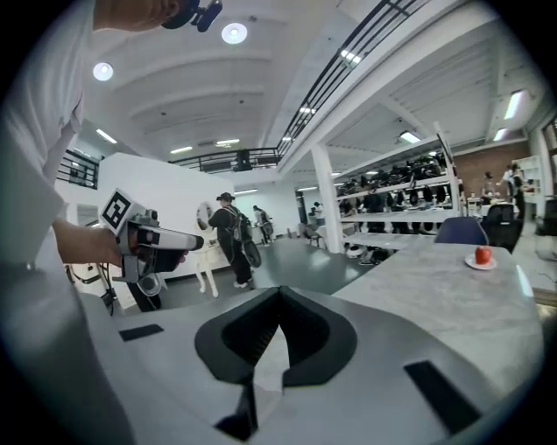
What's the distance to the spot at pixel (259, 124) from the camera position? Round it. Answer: 5.8m
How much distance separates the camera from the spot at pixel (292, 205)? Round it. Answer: 5.9m
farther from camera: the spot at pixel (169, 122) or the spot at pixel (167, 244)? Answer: The spot at pixel (169, 122)
